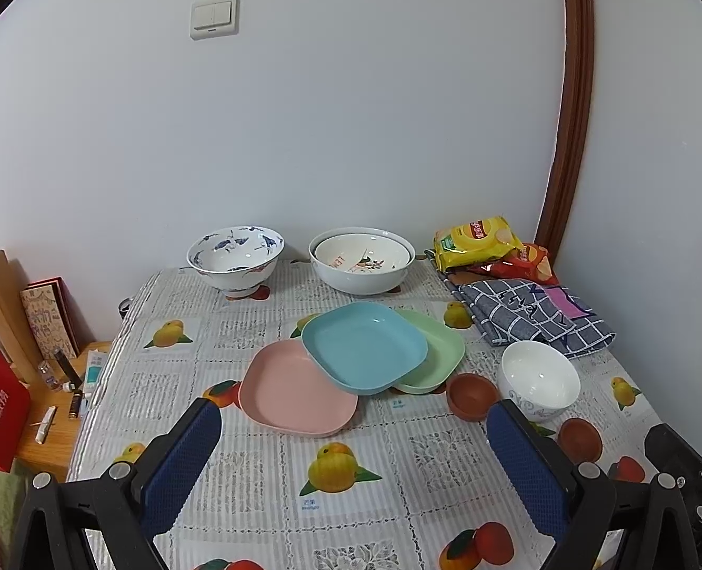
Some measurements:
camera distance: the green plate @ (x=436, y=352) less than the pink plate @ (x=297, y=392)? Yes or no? No.
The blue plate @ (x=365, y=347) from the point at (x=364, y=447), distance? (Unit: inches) About 5.2 in.
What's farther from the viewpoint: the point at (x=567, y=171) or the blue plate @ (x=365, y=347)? The point at (x=567, y=171).
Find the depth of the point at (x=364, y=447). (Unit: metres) About 0.330 m.
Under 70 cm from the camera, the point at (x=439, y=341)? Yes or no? Yes.
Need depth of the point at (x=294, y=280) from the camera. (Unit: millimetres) About 614 mm.
